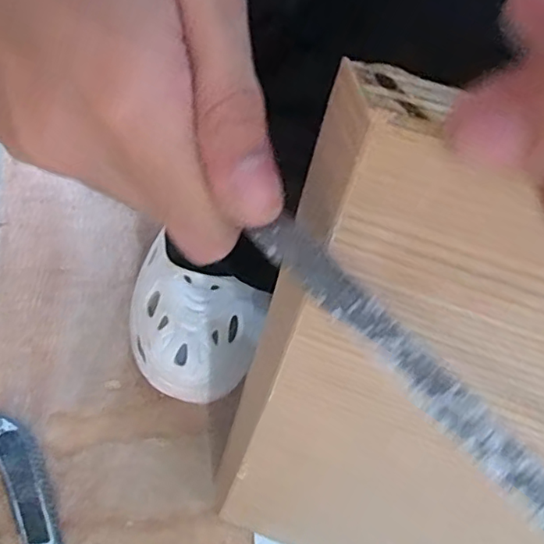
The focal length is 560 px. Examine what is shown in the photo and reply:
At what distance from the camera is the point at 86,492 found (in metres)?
0.427

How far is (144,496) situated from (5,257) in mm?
254

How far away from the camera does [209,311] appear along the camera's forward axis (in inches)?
17.58

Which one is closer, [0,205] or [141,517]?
[141,517]

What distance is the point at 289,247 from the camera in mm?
137

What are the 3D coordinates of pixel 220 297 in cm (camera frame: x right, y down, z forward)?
(-4.2, 2.1, 45.0)

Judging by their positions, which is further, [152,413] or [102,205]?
[102,205]

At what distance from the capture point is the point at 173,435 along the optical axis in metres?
0.452

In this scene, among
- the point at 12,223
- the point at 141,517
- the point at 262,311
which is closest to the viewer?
the point at 141,517

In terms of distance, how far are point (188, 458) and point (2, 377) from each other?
17.3cm

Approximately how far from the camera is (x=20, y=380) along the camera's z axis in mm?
462

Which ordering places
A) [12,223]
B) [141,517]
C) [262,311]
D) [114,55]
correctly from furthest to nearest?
[12,223] > [262,311] > [141,517] > [114,55]

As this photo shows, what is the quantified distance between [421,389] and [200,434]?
1.182 feet

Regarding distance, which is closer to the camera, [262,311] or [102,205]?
[262,311]

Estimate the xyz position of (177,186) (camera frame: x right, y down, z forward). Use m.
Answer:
(-0.023, -0.021, 0.132)

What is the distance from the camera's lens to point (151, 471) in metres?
0.438

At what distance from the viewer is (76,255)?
1.704 feet

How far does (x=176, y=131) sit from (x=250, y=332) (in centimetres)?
34.7

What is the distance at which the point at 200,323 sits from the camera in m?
0.444

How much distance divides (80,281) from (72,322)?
0.042 meters

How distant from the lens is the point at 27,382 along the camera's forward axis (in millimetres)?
461

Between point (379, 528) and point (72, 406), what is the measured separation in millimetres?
261

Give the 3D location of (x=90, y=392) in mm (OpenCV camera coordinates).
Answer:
(-153, 101, 463)
